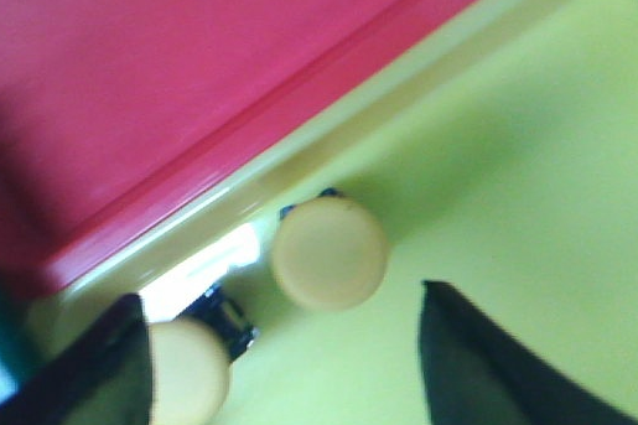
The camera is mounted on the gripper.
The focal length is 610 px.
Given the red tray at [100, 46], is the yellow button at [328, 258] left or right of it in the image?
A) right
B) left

A

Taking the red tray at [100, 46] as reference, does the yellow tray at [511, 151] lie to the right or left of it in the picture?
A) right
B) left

A

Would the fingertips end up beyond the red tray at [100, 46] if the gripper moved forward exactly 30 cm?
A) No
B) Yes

B

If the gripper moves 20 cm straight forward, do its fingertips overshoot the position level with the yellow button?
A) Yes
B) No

A

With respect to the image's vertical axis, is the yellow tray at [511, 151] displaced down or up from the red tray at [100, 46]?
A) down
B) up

A

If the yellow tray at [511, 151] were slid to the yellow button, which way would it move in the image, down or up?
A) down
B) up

A

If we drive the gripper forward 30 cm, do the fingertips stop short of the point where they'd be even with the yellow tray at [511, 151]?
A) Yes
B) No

B

